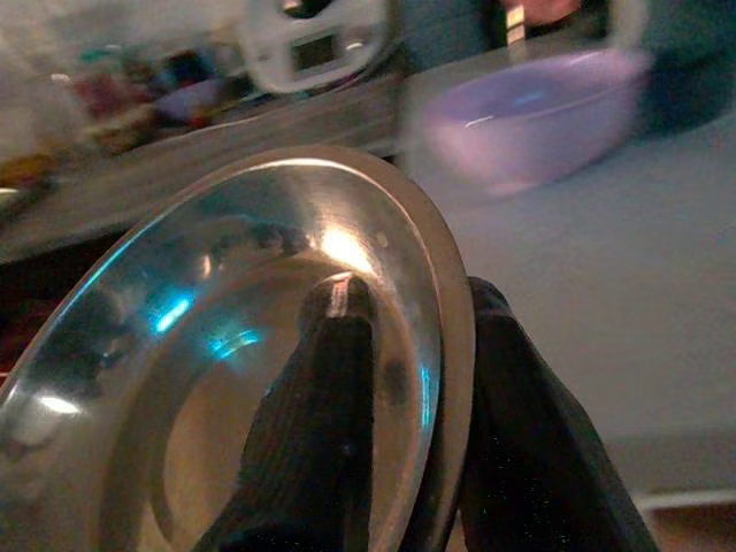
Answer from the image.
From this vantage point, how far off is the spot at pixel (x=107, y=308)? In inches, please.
6.3 inches

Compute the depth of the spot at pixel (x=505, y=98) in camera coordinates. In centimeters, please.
33.1 centimeters

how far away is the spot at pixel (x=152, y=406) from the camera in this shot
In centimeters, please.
15.6 centimeters

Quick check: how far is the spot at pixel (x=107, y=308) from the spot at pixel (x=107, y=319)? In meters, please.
0.004 meters

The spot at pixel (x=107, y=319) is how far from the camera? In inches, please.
6.3 inches

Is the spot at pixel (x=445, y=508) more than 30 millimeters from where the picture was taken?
yep

